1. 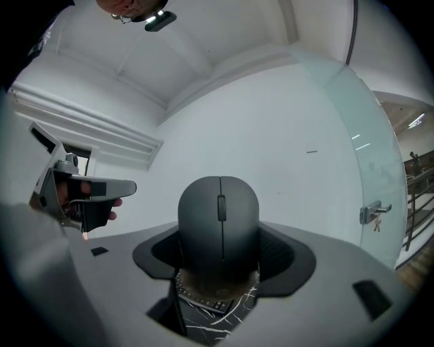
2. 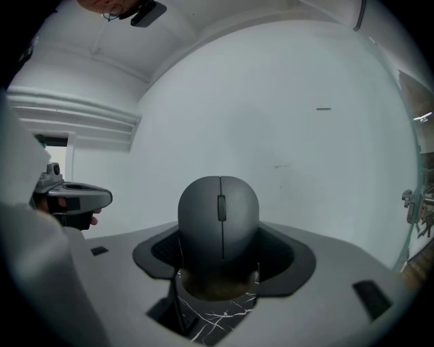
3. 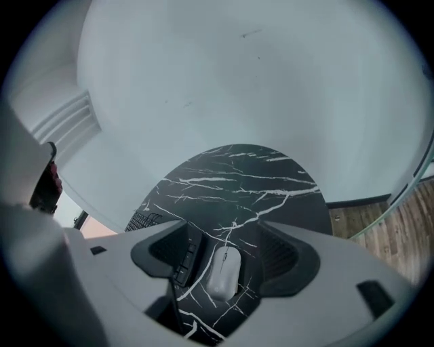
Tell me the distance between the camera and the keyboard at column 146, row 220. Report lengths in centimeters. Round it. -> 35 cm
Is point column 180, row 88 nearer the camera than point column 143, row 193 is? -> Yes
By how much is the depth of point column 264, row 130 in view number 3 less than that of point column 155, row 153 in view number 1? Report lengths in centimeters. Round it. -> 117 cm
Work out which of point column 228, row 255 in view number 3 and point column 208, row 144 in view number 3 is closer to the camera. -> Point column 228, row 255 in view number 3
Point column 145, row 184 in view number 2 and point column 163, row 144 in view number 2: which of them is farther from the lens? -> Point column 145, row 184 in view number 2
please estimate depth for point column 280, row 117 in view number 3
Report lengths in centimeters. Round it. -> 36 cm
